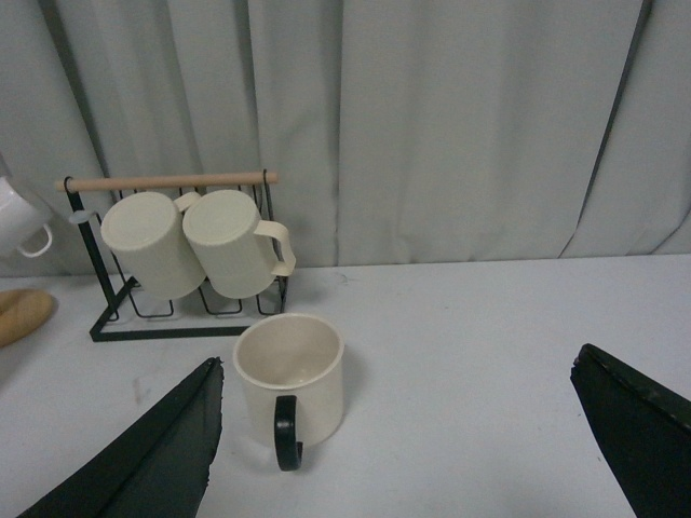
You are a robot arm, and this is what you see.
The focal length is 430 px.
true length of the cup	118 millimeters
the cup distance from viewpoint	440 millimeters
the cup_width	80 millimeters
